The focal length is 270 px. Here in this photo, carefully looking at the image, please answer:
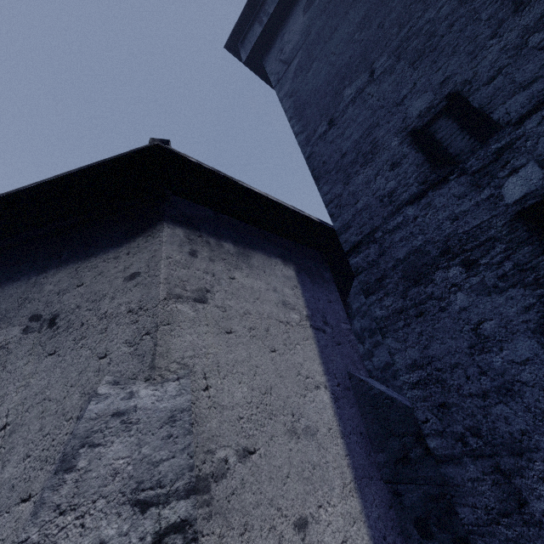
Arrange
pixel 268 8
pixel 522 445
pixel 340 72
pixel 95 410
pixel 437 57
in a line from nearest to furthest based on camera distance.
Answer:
pixel 95 410, pixel 522 445, pixel 437 57, pixel 340 72, pixel 268 8

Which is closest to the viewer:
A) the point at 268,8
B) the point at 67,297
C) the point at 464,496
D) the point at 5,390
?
the point at 464,496

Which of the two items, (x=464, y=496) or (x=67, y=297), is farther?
(x=67, y=297)

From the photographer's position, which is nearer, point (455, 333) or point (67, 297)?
point (455, 333)

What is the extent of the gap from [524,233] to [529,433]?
5.20 feet

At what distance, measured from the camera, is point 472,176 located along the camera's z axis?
2.75 m

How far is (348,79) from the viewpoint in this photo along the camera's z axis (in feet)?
15.1

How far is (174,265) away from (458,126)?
343cm

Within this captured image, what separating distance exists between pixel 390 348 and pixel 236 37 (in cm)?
1010

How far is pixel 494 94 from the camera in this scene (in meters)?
2.76

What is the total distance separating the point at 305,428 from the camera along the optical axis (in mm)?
2764

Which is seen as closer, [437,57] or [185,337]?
[185,337]

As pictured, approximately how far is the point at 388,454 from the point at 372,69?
17.4 ft

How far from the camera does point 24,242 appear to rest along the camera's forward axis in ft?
11.6

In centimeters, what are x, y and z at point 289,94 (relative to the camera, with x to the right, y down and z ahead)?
(39, -397, 609)

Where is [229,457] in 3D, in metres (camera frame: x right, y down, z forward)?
(-0.34, 1.49, 2.18)

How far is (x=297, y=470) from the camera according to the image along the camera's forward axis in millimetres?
2467

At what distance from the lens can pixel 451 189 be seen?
2875mm

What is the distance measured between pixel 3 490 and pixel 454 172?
15.7 feet

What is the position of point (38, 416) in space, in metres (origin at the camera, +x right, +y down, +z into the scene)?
(-1.91, 1.18, 2.22)

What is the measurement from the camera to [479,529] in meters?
2.12

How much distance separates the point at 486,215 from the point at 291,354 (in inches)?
95.7

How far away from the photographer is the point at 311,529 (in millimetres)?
2264
